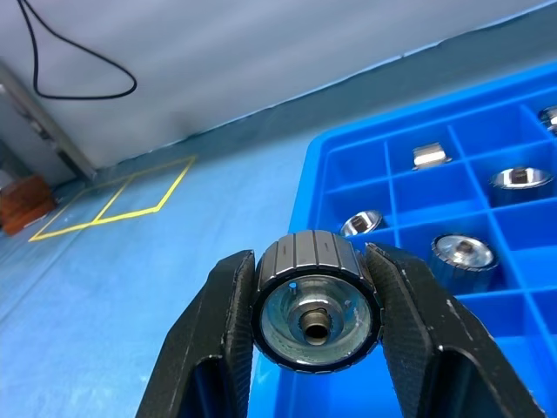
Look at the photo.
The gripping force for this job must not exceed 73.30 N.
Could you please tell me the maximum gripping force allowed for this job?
The maximum gripping force allowed is 73.30 N.
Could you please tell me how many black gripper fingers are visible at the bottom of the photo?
There are two black gripper fingers.
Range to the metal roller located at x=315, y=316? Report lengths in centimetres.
8.3 centimeters.
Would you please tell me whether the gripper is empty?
No, the gripper is holding a round metal part.
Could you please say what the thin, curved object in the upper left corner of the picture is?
It is a black cable.
